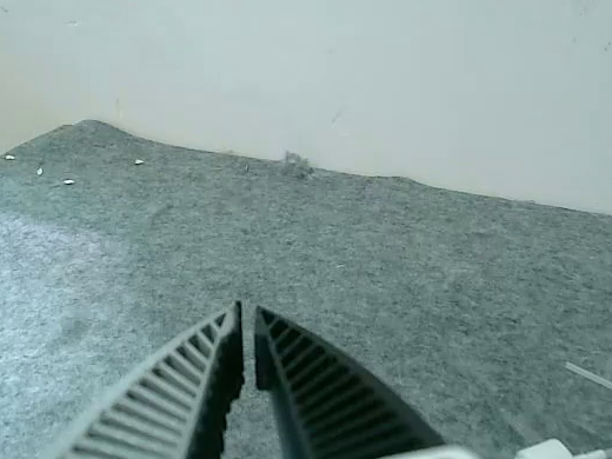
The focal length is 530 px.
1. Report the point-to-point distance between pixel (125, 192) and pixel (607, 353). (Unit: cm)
41.2
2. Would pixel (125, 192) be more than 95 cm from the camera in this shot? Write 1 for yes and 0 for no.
0
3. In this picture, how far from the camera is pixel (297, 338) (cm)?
11.5
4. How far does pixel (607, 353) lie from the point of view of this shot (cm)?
36.9
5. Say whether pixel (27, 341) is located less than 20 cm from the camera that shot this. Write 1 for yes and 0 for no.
0
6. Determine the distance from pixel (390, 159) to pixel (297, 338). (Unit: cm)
43.8
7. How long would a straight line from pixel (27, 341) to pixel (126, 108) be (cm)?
31.1
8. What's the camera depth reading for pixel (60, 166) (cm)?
52.1
